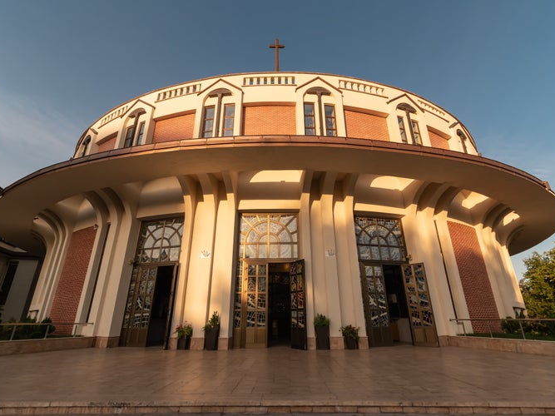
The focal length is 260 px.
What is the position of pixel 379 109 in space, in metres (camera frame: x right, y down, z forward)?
(4.87, -4.73, 12.46)

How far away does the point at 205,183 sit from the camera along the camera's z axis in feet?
32.3

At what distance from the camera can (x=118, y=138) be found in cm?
1291

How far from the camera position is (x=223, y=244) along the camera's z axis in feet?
31.6

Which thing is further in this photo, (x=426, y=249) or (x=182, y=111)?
(x=182, y=111)

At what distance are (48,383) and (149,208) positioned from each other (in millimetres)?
7795

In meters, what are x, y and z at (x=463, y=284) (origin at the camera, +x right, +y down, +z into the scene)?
(7.71, 3.15, 10.79)

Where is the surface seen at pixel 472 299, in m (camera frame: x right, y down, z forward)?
(8.02, 3.74, 10.70)

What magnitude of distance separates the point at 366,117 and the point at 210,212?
28.2 ft

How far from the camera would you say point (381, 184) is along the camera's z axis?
441 inches

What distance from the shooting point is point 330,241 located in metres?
9.68

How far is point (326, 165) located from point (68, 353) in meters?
10.1

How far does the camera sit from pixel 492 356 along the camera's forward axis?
22.4ft

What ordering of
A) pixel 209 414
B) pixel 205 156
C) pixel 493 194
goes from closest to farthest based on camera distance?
pixel 209 414 → pixel 205 156 → pixel 493 194

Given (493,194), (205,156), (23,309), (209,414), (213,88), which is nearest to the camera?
(209,414)

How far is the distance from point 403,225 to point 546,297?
35.6 ft

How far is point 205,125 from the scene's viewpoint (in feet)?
39.0

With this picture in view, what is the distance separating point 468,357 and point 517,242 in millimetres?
14442

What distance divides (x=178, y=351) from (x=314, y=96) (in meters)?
11.5

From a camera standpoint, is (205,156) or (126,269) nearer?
(205,156)

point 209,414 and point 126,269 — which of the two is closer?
point 209,414

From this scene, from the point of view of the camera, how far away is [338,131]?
37.5ft

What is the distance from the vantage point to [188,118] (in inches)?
492
